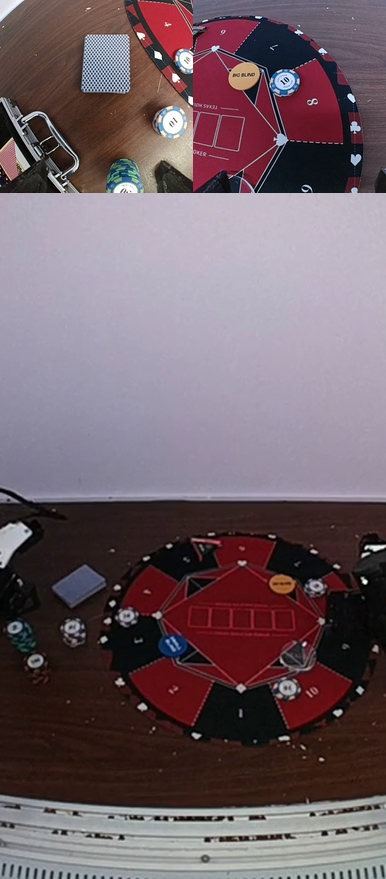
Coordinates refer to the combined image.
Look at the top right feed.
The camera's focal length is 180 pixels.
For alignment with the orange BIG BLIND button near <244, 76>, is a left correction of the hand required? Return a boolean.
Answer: True
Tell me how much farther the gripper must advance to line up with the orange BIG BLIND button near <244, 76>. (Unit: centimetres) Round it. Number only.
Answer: 17
